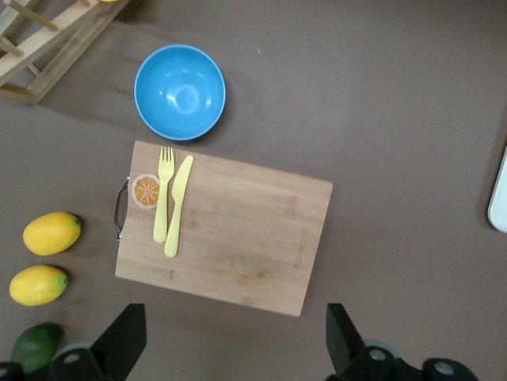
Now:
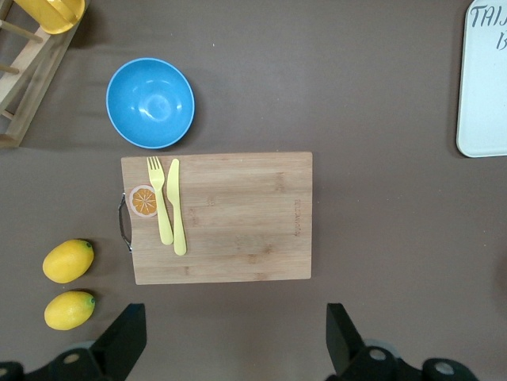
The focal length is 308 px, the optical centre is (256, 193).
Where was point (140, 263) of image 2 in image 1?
[125, 254]
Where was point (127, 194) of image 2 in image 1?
[131, 179]
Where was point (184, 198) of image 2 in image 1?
[189, 199]
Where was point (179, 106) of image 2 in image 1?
[208, 103]
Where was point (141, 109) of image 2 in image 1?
[169, 96]
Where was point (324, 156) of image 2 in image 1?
[344, 191]
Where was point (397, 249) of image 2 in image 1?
[398, 309]
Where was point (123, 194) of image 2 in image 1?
[128, 178]
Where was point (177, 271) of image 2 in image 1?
[161, 272]
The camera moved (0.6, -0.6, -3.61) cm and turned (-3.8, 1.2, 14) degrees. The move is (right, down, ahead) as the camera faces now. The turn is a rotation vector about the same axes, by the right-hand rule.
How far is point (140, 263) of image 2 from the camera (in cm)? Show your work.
Match in image 1: (125, 254)
Lens distortion: small
Without the rotation = (125, 254) rotated by (3.8, -1.2, -14) degrees = (135, 264)
Parallax in x = 135 - 140 = -5 px, too small to triangulate
Depth by eye ≈ 56.5 cm
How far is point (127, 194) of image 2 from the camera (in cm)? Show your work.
Match in image 1: (131, 179)
Lens distortion: small
Without the rotation = (131, 179) rotated by (3.8, -1.2, -14) degrees = (121, 190)
Parallax in x = 121 - 127 = -6 px, too small to triangulate
Depth by eye ≈ 53.9 cm
